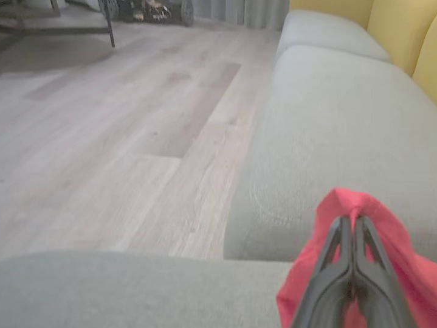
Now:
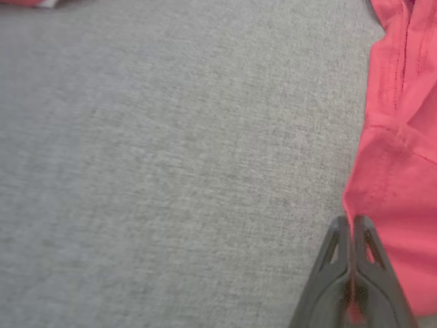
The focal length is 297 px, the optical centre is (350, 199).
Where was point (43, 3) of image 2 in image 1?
out of view
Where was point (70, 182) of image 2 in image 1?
out of view
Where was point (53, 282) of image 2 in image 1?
out of view
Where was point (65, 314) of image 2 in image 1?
out of view
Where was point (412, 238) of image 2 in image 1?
out of view
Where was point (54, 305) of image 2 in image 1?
out of view
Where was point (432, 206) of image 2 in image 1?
out of view
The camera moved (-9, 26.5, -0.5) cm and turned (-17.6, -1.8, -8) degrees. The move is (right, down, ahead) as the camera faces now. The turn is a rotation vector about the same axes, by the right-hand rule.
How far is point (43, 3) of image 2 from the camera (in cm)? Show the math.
In image 1: out of view, so can't triangulate
Estimated depth ≈ 12.5 cm
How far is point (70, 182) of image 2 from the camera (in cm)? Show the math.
In image 1: out of view, so can't triangulate
Estimated depth ≈ 9.3 cm
